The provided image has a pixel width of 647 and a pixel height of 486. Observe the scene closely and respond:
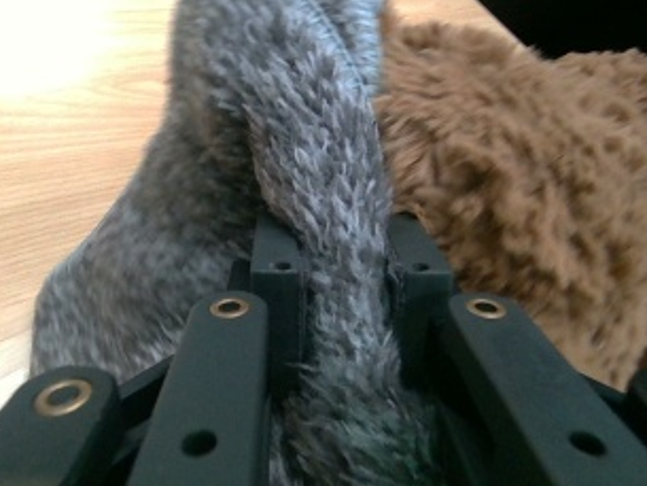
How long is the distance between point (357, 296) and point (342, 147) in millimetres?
29

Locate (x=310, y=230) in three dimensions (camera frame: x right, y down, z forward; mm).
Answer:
(-3, -2, 89)

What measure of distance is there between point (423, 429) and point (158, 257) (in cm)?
7.3

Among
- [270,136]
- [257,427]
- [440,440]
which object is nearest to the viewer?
[257,427]

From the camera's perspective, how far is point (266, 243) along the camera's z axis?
9.0 cm

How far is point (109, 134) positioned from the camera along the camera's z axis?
20.8 cm

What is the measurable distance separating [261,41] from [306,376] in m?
0.069

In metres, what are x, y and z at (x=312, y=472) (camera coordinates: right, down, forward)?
(-0.002, 0.040, 0.080)

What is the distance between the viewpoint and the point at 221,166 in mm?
109

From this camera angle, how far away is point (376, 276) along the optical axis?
0.088 metres

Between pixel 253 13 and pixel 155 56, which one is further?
pixel 155 56

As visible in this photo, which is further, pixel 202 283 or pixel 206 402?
pixel 202 283

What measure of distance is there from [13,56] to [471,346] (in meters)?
0.243

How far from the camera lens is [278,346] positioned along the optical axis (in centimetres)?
8.4

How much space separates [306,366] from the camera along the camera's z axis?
0.084 meters

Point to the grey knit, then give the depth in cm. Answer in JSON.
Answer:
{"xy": [300, 151], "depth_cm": 9.2}

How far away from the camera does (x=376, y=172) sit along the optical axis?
0.092 meters

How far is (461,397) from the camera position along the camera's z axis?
2.82 inches
